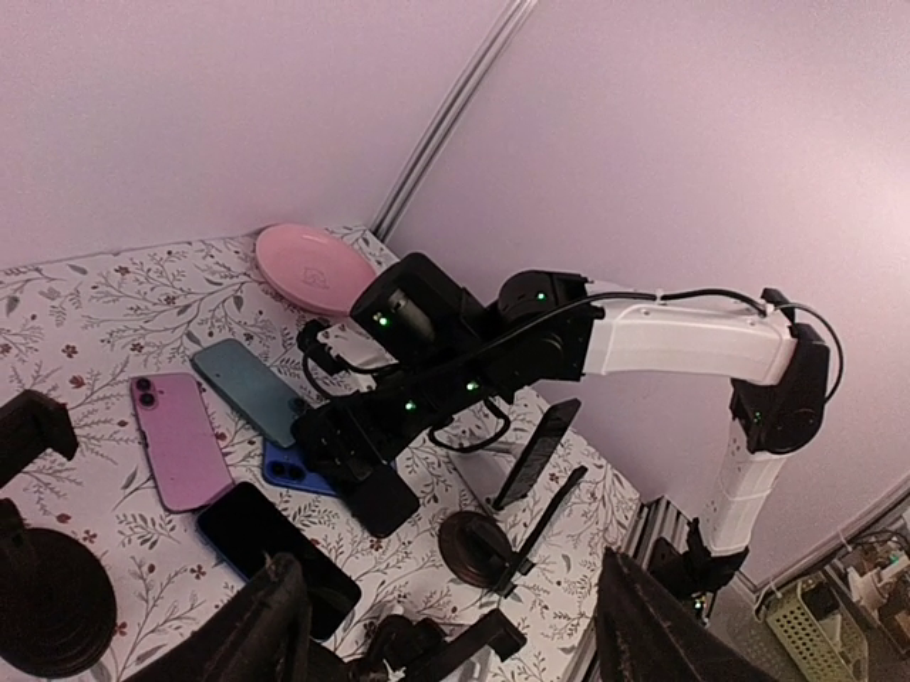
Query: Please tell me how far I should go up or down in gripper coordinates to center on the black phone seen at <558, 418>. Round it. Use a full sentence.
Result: The up/down move of the end effector in its own frame that lines it up with the black phone seen at <558, 418> is 21 cm down.
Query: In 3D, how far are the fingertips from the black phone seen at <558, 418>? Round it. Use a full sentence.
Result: The Euclidean distance from the gripper fingertips to the black phone seen at <558, 418> is 42 cm.
